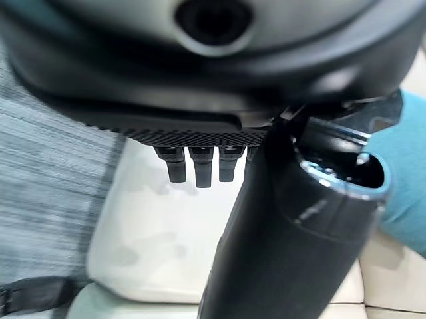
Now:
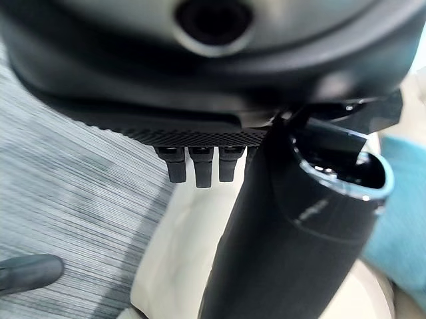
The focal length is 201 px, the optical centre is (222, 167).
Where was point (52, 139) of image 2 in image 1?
out of view
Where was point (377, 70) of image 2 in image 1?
on the gripper
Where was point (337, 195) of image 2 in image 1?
on the gripper
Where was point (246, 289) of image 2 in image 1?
on the gripper
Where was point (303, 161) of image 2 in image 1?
on the gripper
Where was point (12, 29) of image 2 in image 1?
on the gripper
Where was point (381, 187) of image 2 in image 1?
on the gripper
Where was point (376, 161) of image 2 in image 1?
on the gripper
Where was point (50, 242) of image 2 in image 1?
out of view
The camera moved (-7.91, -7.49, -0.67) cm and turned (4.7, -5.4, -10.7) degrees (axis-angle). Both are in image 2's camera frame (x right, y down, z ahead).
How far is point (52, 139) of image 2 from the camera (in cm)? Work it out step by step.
Same point in image 1: out of view, so can't triangulate
Estimated depth ≈ 52.1 cm
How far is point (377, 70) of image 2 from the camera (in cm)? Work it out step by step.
Same point in image 1: it moves with the camera, so can't triangulate
Estimated depth ≈ 5.1 cm
